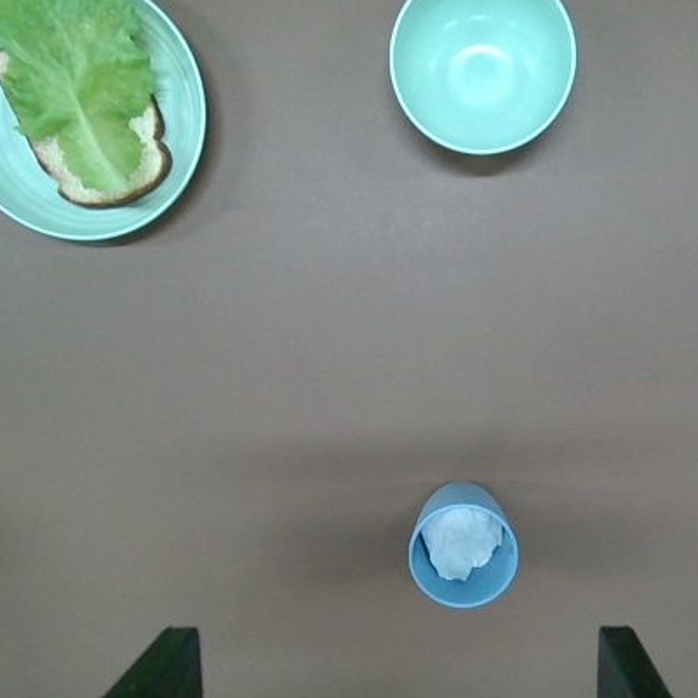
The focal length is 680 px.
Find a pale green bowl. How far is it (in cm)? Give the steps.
Position in the image: (483, 49)
Opposite edges: (390, 58), (575, 58)
Size in pixels = 575 - 390 = 185 px
Physical size ≈ 13.7 cm
Distance from the camera = focal length × physical size / size in pixels = 680 × 13.7 / 185 = 50.4 cm
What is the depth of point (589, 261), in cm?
56.3
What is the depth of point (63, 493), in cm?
58.7
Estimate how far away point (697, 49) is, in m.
0.537
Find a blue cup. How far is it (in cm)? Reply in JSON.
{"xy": [486, 580], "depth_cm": 52.5}
